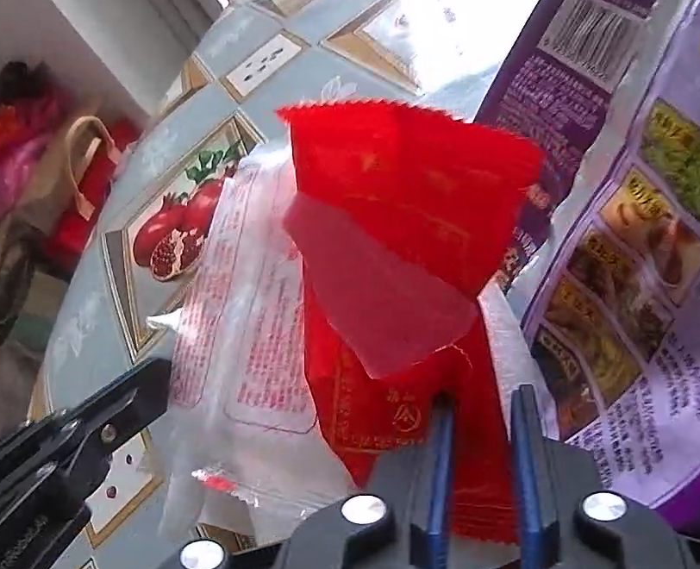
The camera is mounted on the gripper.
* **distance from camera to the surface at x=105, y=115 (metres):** 1.081
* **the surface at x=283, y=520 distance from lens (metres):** 0.145
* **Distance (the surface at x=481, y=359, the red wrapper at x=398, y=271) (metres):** 0.025
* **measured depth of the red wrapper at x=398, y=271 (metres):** 0.105
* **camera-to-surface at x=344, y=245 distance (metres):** 0.108
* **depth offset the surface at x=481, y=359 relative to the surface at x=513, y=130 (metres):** -0.060
